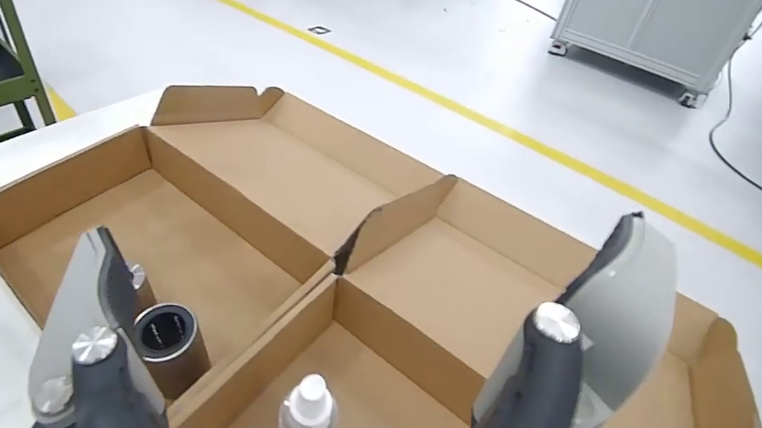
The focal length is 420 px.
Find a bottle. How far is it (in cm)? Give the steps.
Pixel: (306, 424)
Endpoints: (277, 425), (336, 425)
Size in pixels = 336 - 277 = 59 px
Physical size ≈ 3.7 cm
Depth = focal length * physical size / size in pixels = 420 * 3.7 / 59 = 26.3 cm
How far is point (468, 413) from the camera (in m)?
0.34
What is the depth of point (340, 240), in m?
0.42
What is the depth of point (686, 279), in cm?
128.7
